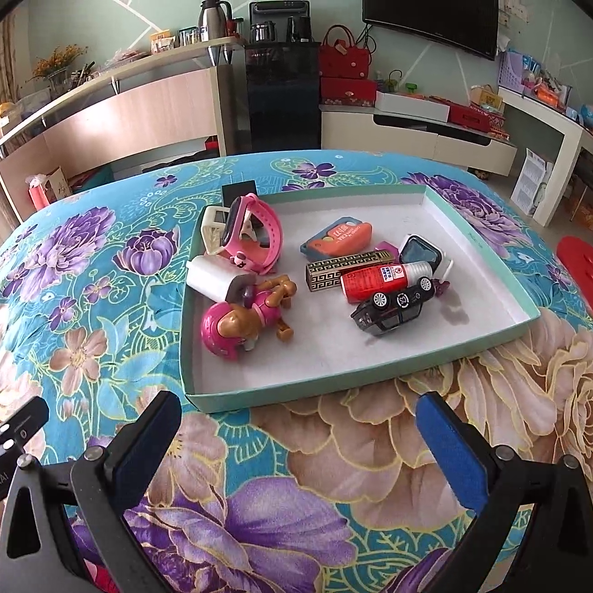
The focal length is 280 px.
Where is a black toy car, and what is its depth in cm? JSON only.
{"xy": [385, 311], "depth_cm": 18.9}
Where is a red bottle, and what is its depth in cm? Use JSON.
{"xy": [360, 285], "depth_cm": 21.5}
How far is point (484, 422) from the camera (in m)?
0.156
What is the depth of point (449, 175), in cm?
40.7
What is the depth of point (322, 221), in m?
0.310
